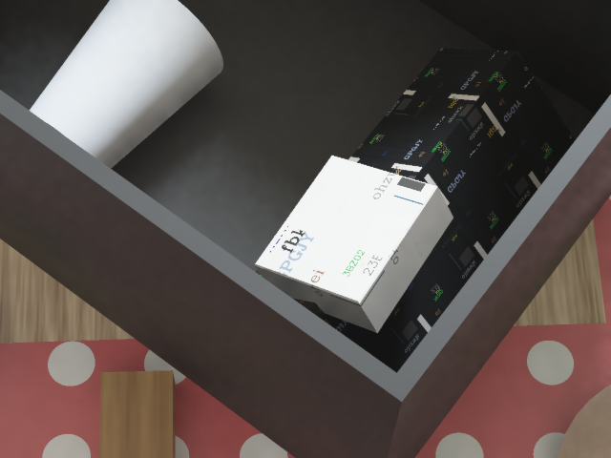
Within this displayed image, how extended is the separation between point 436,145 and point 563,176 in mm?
149

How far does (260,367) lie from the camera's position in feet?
2.568

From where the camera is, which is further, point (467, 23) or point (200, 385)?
point (467, 23)

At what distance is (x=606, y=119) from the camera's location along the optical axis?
2.397 feet

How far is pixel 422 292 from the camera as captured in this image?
861 mm

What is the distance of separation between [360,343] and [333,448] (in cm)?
6.1

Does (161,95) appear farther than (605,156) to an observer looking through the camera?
Yes

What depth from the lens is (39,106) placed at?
901 millimetres

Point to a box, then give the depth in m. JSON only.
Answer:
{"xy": [355, 241], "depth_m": 0.807}

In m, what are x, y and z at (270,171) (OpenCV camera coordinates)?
(-0.022, -0.036, 0.957)

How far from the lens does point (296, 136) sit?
0.966m

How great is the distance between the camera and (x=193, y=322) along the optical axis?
2.615 ft

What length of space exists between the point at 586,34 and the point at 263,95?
0.205 metres

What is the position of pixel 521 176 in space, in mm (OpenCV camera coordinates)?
(125, -31, 895)

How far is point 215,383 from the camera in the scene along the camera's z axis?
0.871 m

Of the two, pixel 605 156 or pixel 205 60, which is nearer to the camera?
pixel 605 156

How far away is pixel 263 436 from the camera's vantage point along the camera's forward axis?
0.893 m

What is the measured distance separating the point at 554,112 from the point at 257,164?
0.608 ft
